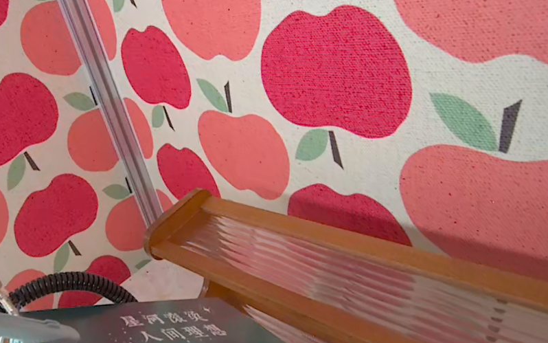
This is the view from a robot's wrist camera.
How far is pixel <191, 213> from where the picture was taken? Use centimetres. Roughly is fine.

~55 centimetres.

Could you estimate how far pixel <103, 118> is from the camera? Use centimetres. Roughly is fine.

~90 centimetres.

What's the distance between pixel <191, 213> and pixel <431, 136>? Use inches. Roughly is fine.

~10 inches.

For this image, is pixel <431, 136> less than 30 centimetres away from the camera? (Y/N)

N.

